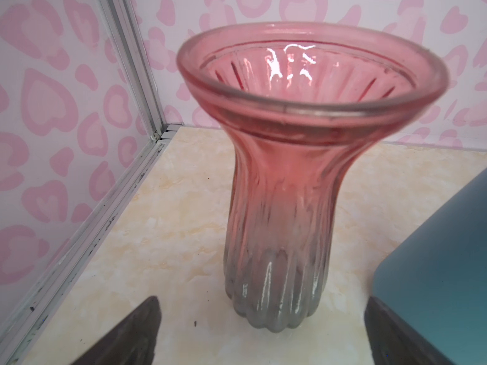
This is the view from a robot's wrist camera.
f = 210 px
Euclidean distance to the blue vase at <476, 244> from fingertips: 13.3 centimetres
